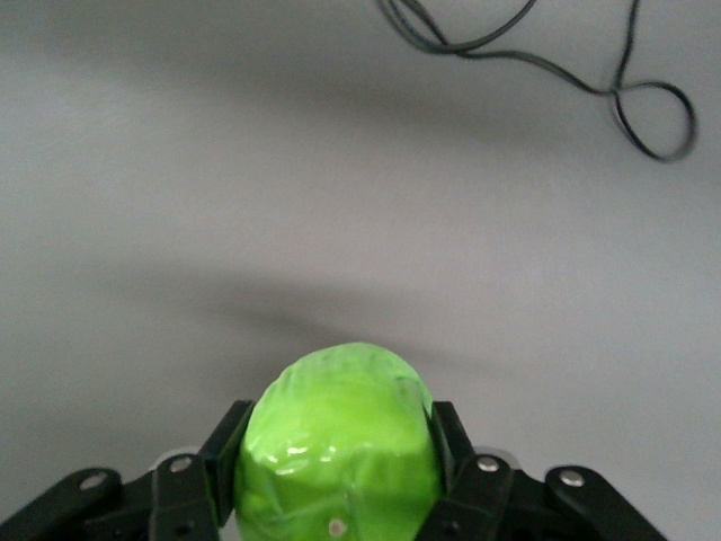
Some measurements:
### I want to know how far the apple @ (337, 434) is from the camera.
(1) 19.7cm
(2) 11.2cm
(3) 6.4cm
2

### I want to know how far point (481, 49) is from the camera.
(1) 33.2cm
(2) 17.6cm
1

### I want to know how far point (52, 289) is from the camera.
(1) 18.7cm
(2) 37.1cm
2

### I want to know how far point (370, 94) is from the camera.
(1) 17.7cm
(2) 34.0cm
2

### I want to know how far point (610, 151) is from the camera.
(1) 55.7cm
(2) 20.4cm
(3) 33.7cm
3

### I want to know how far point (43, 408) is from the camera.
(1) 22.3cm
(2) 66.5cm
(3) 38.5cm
3

